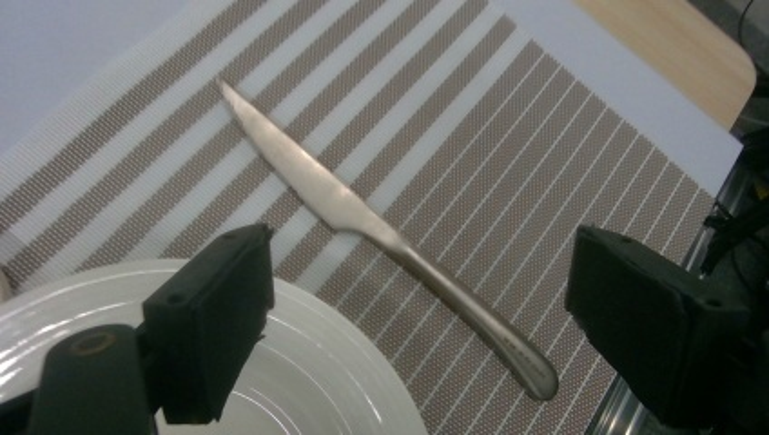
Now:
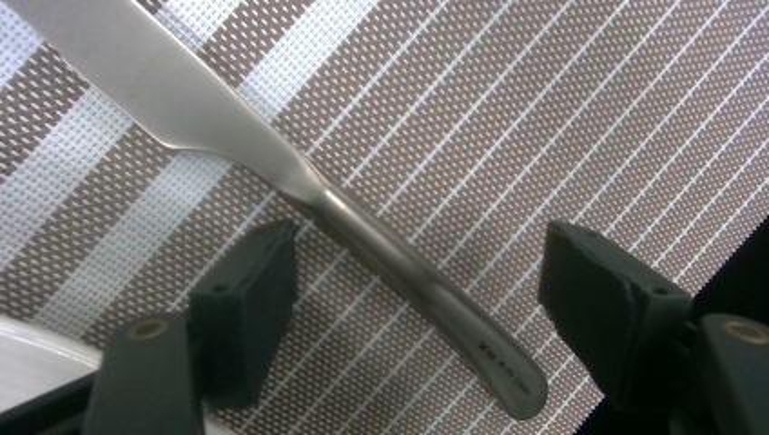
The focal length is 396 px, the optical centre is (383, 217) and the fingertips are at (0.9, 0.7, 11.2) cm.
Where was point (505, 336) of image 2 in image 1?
[524, 340]
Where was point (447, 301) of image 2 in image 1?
[482, 314]
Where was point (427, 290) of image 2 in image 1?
[469, 307]
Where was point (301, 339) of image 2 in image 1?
[397, 338]
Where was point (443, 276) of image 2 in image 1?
[477, 298]
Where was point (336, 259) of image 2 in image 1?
[414, 288]
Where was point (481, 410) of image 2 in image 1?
[516, 397]
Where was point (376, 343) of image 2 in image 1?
[441, 342]
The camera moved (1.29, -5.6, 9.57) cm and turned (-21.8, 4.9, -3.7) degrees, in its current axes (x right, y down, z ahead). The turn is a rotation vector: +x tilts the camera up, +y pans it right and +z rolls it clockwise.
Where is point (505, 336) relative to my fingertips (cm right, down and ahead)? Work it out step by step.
Match in image 1: (524, 340)
Lens distortion: small
With the camera's turn undone = (524, 340) rotated by (21.8, -4.9, 3.7) degrees = (478, 192)
Shift in y = 192 - 336 = -144 px
Pixels from centre = 192 - 217 = -25 px
Depth = (focal length · move down - pixels from centre · move ahead) / shift = (396 · (-5.6) - (-25) · 9.57) / (-144) = (-2217.6 - (-239.25)) / (-144) = -1978.35 / (-144) = 13.7 cm
Right of the camera = (x - centre x) · depth / focal length = (505 - 383) · 13.7 / 396 = 4.2 cm
Down from the camera = (y - centre y) · depth / focal length = (336 - 217) · 13.7 / 396 = 4.1 cm
Offset = (right, down, depth) - fingertips = (4.2, 4.1, 13.7) - (0.9, 0.7, 11.2) = (3.3, 3.4, 2.5) cm
Between the fingers? no
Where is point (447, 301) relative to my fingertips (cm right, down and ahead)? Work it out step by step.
Match in image 1: (482, 314)
Lens distortion: small
With the camera's turn undone = (482, 314) rotated by (21.8, -4.9, 3.7) degrees = (443, 166)
Shift in y = 166 - 301 = -135 px
Pixels from centre = 166 - 217 = -51 px
Depth = (focal length · move down - pixels from centre · move ahead) / shift = (396 · (-5.6) - (-51) · 9.57) / (-135) = (-2217.6 - (-488.07)) / (-135) = -1729.53 / (-135) = 12.8 cm
Right of the camera = (x - centre x) · depth / focal length = (447 - 383) · 12.8 / 396 = 2.1 cm
Down from the camera = (y - centre y) · depth / focal length = (301 - 217) · 12.8 / 396 = 2.7 cm
Offset = (right, down, depth) - fingertips = (2.1, 2.7, 12.8) - (0.9, 0.7, 11.2) = (1.2, 2.0, 1.6) cm
Between the fingers? no
